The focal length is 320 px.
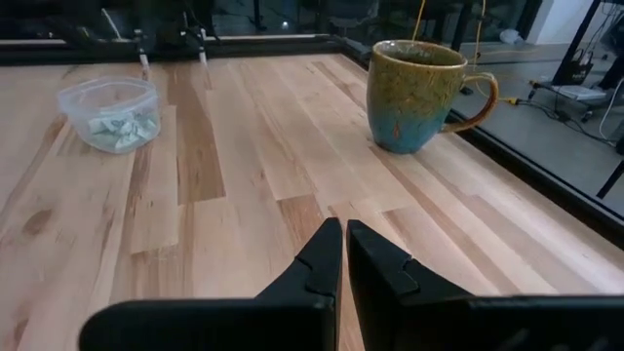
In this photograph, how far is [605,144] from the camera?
92.12 inches

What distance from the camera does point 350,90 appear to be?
1.796 ft

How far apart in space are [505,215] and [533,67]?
14.272 ft

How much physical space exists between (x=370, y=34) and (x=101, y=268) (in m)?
3.734

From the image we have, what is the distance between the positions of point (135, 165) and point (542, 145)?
104.57 inches

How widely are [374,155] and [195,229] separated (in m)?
0.218

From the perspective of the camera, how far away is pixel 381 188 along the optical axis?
0.330 m

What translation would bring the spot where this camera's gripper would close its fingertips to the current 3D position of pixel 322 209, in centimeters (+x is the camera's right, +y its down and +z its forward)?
(-0.6, 1.2, 19.0)

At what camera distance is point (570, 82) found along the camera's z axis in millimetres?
3017

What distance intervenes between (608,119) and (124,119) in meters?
3.575

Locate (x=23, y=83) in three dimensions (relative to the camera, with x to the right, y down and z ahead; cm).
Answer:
(-45.2, -14.3, 48.2)

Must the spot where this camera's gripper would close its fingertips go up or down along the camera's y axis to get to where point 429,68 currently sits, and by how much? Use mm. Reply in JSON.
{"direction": "up", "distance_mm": 124}

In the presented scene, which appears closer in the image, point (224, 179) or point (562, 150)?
point (224, 179)

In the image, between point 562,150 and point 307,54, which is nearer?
point 307,54

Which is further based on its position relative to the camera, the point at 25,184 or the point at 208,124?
the point at 208,124

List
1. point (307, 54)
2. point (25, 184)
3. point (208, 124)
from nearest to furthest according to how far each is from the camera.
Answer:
point (25, 184) < point (208, 124) < point (307, 54)

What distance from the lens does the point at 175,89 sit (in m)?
0.507

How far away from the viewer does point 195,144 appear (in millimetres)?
375

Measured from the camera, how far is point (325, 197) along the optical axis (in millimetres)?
312

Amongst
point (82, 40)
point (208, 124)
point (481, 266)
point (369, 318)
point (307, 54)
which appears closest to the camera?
point (369, 318)

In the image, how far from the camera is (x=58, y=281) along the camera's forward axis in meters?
0.219

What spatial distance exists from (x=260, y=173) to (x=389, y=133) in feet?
0.507

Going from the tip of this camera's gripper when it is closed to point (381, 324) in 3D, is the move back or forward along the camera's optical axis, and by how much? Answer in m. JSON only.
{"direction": "back", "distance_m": 0.040}

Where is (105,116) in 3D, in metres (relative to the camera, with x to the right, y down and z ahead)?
(-0.216, -0.062, 0.320)

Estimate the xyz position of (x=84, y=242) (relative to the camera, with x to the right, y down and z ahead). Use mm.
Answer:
(-185, 52, 248)

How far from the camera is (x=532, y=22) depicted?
4.083 m

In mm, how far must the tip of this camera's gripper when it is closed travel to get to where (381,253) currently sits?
31
